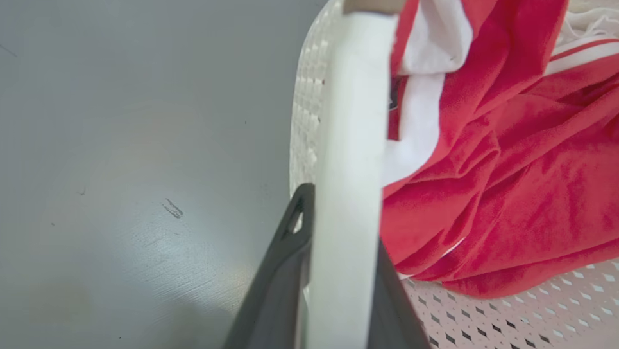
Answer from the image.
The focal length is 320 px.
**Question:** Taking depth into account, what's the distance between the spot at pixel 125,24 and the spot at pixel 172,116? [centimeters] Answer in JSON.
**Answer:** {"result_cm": 5.3}

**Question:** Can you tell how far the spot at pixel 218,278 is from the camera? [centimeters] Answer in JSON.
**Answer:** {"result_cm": 22.4}

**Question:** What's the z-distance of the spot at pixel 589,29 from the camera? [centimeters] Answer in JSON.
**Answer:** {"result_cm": 17.7}

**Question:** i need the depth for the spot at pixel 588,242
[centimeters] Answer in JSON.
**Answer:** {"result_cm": 17.8}

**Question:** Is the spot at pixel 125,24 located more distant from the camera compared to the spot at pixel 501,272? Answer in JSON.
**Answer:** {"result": false}

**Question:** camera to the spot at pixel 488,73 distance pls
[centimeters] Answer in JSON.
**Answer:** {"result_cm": 12.7}

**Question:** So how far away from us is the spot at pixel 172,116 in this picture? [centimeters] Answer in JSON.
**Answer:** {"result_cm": 18.5}

